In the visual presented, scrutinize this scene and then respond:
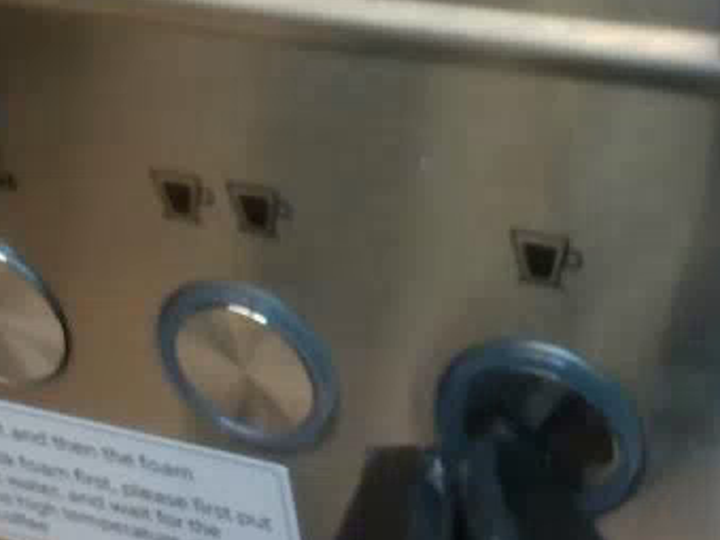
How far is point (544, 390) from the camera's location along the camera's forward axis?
117mm

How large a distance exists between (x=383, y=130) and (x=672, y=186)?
25 millimetres

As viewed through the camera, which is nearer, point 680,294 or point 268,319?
point 680,294

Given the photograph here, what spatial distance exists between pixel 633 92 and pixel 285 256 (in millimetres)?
38

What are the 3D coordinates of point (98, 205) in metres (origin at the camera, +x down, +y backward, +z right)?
(-0.006, -0.127, -0.025)

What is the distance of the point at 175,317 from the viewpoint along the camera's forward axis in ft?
0.432

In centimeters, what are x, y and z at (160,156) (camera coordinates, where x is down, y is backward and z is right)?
(-1.0, -12.0, -1.8)

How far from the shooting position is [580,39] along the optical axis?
9.7cm

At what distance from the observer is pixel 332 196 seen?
0.115 meters

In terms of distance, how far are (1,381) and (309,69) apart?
6.0 cm

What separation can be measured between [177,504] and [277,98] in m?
0.057

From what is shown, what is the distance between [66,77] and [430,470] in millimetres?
48

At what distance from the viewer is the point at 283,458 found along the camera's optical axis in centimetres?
13.7

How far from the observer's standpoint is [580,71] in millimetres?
99

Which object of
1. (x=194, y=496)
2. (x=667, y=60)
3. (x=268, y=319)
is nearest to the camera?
(x=667, y=60)

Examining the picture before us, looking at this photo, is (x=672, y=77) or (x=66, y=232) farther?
(x=66, y=232)

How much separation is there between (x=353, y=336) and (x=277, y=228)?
1.3 centimetres

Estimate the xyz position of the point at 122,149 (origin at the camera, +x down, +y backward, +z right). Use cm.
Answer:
(-1.1, -12.2, -2.2)

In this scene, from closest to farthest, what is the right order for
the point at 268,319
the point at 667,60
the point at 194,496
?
the point at 667,60 < the point at 268,319 < the point at 194,496

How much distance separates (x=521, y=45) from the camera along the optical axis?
10.0 cm

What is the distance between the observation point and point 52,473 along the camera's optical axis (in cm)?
15.4

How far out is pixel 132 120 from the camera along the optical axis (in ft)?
0.392

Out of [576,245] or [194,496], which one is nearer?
[576,245]
